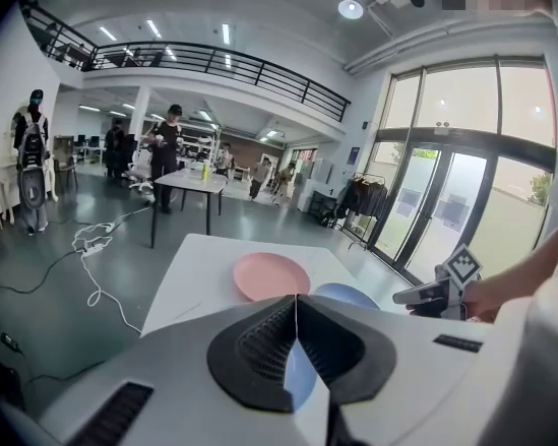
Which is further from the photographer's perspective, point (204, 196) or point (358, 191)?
point (204, 196)

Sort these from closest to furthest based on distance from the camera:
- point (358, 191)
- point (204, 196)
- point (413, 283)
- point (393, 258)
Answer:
point (413, 283)
point (393, 258)
point (358, 191)
point (204, 196)

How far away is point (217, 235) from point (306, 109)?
11.877 feet

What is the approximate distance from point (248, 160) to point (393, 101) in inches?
212.29

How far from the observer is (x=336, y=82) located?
344.8cm

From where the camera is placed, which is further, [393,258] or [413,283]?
[393,258]

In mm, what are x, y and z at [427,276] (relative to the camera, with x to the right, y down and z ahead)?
(2413, 910, 1806)

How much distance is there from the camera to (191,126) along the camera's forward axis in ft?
10.348

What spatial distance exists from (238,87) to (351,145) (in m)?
3.150

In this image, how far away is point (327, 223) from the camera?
3725 millimetres

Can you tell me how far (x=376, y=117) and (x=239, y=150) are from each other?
5049mm

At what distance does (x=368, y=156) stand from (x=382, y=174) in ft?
2.038

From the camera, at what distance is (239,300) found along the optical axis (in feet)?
1.296

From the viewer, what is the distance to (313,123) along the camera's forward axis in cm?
357.7

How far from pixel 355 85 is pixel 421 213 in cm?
436.0

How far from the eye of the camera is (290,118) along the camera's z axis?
344.6cm

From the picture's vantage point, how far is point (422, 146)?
6.614 ft

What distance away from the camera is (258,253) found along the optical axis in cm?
57.6

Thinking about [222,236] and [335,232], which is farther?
[335,232]

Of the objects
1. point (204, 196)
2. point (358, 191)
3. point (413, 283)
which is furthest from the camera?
point (204, 196)

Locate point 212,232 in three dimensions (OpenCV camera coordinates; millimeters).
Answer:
(-957, 133, 2159)

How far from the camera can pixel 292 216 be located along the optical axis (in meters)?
3.920

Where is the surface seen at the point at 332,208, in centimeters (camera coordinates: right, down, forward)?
(140.0, -37.2, 384.3)
